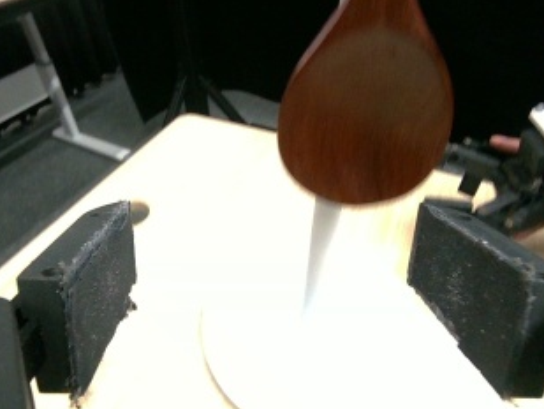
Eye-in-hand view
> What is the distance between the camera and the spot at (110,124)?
2.03 metres
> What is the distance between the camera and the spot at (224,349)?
0.35 metres
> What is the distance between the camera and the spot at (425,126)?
0.18 metres
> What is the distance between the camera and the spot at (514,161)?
0.39 metres
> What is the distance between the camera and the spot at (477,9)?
1.13 metres
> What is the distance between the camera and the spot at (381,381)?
0.33 metres
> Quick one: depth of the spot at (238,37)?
1.61 metres
